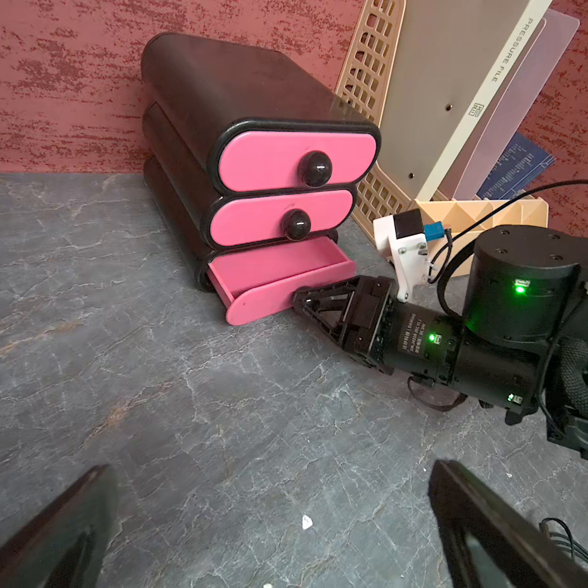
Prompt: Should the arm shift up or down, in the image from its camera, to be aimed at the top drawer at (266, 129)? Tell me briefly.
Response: Direction: up.

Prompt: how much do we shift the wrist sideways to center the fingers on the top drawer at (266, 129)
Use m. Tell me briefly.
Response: Roughly 0.006 m to the left.

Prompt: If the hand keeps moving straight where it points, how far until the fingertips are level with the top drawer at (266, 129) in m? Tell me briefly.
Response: Approx. 0.230 m.

